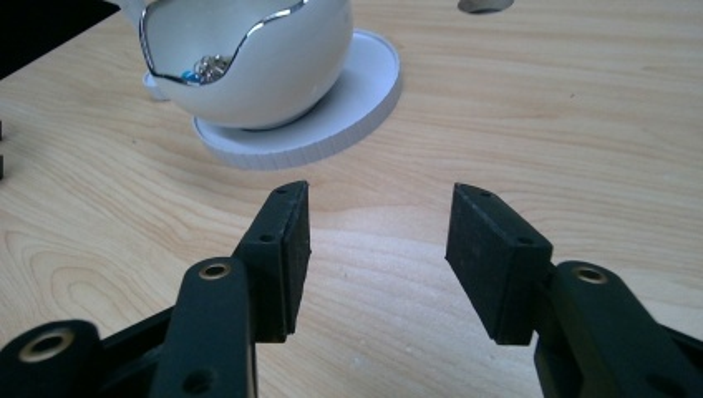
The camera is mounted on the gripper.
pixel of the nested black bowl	not visible
